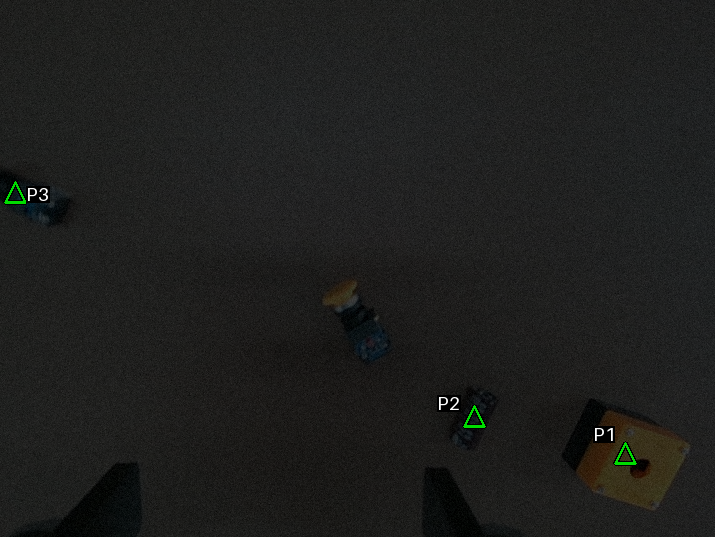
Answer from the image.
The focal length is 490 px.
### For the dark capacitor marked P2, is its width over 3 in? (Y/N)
N

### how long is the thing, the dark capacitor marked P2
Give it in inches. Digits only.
2.5

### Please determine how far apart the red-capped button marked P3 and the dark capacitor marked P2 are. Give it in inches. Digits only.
19.4

